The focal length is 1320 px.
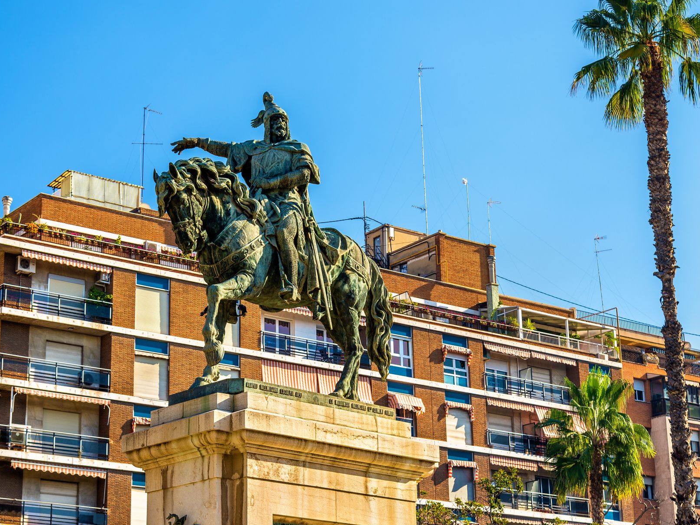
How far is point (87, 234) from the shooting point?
60967 mm

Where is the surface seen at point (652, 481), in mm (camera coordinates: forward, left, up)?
(77353, -17537, -12688)

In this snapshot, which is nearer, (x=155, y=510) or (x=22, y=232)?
(x=155, y=510)

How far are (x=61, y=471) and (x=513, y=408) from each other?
27041 mm

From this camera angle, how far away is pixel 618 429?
5848cm

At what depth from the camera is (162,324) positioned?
5968 cm

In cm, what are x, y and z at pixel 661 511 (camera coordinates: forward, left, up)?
(7725, -1806, -1443)

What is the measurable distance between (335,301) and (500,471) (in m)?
29.4

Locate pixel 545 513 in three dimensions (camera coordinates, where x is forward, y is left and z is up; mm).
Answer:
(70684, -10390, -13365)

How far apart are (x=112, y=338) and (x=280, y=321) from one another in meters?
9.92

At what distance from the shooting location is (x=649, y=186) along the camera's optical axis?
36.6 m

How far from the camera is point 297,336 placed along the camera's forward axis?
64985 millimetres

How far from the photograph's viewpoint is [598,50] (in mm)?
40178

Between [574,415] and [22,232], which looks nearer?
[22,232]

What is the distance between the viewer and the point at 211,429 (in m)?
15.5

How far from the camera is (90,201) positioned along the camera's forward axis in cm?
6370

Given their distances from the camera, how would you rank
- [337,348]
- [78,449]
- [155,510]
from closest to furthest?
[155,510] → [78,449] → [337,348]

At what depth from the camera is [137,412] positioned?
57655 mm

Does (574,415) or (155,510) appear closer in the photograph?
(155,510)

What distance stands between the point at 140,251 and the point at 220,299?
44037 mm

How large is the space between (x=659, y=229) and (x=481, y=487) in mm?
33994

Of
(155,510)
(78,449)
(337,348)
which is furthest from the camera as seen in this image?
(337,348)

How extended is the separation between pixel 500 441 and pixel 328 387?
11455mm
